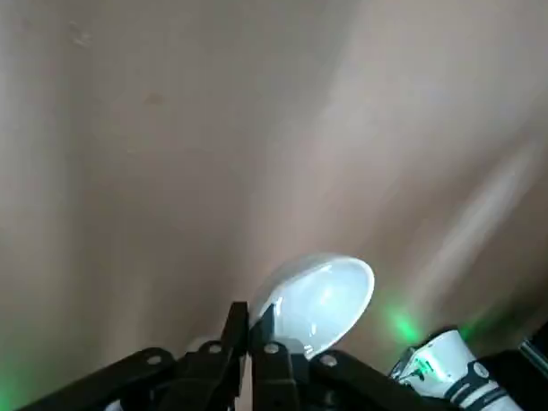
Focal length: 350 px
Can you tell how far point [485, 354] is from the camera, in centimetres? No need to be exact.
I'd estimate 121 centimetres.

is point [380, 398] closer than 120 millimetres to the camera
Yes

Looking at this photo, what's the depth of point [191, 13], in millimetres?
Approximately 287 millimetres.

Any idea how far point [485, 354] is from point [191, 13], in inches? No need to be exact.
Straight line: 56 inches.

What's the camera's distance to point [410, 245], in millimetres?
The camera is 616 millimetres from point [410, 245].

